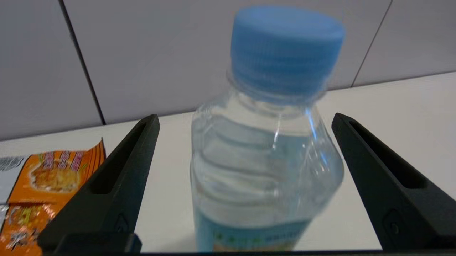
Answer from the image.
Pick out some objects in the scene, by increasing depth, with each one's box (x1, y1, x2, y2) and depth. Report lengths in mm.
orange snack packet: [0, 140, 105, 256], 167 mm
clear plastic water bottle: [191, 6, 344, 251], 256 mm

